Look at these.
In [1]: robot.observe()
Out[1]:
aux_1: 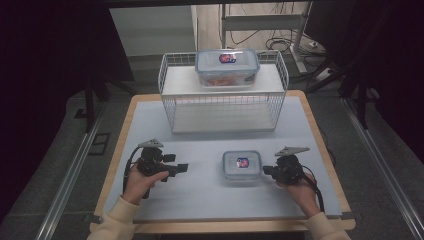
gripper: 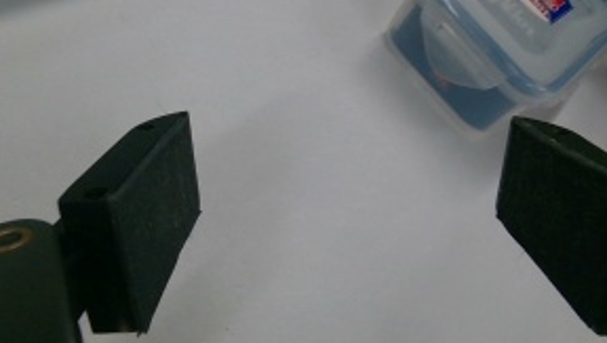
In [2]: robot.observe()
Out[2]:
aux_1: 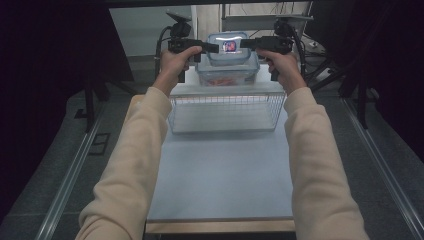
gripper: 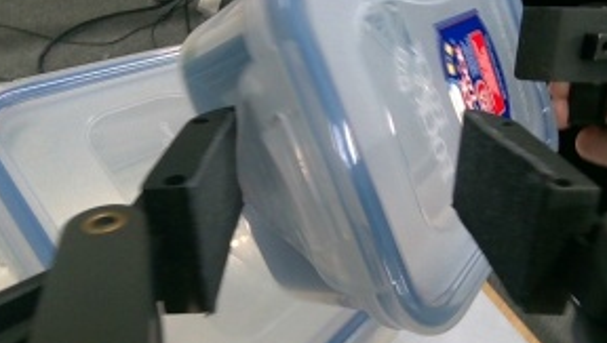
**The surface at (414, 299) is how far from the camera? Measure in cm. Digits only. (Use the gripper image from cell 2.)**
13.6

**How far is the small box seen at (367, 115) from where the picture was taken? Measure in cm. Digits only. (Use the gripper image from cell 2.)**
12.9

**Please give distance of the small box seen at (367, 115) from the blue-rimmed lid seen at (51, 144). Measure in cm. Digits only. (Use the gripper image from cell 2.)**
9.1

